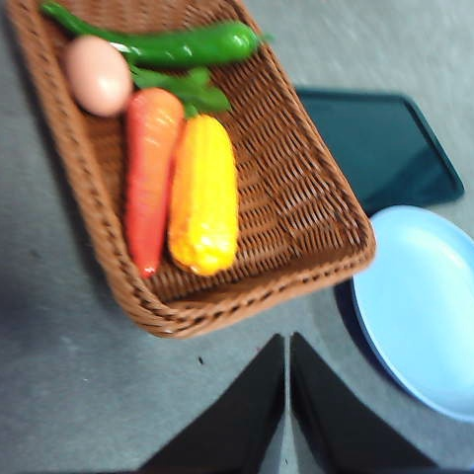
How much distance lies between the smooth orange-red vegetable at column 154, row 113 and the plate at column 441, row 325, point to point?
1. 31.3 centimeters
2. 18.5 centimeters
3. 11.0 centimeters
1. 31.3 centimeters
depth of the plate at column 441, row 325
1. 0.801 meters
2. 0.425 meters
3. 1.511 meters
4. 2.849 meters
2. 0.425 meters
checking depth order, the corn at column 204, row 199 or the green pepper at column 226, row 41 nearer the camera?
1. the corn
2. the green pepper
1. the corn
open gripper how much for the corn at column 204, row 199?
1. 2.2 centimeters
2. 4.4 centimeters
2. 4.4 centimeters
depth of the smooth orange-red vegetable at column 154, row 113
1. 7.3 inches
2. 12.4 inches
2. 12.4 inches
